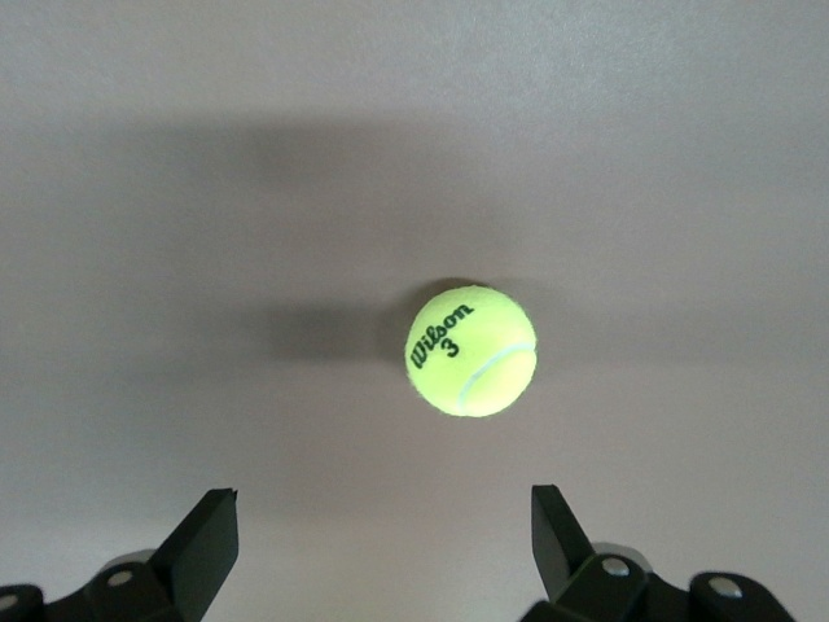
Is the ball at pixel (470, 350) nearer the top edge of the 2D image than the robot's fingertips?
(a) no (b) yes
b

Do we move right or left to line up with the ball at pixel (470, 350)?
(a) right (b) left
a

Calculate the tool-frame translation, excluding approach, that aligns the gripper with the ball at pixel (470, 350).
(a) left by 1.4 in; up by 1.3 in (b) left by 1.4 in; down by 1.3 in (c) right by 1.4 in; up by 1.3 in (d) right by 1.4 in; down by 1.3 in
c

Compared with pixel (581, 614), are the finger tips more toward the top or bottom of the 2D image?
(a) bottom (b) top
b

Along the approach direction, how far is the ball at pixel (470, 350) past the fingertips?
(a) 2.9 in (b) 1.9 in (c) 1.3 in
a

